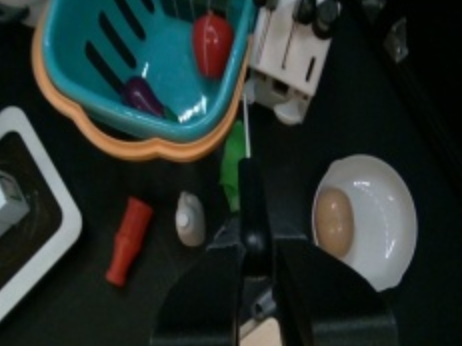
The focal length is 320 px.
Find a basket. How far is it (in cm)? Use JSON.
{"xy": [105, 25], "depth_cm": 33.1}
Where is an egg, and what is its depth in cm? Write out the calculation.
Location: (333, 213)
Opposite edges: (315, 223), (353, 223)
Span in the image = 353 − 315 = 38 px
Physical span ≈ 4.1 cm
Depth = focal length × physical span ÷ span in the image = 320 × 4.1 ÷ 38 = 34.5 cm
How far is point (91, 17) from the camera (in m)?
0.309
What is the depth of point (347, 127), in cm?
40.4
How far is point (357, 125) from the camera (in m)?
0.404
